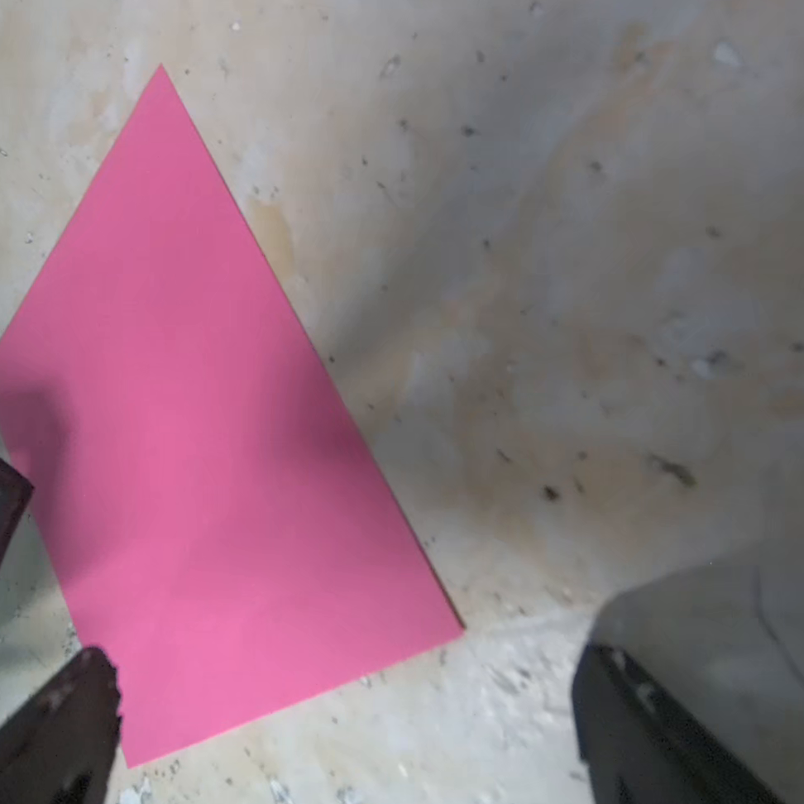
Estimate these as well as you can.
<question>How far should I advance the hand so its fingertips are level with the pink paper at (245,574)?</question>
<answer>43 mm</answer>
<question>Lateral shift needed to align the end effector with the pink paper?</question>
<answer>left 24 mm</answer>
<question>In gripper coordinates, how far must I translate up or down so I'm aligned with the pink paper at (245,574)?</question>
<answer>down 23 mm</answer>
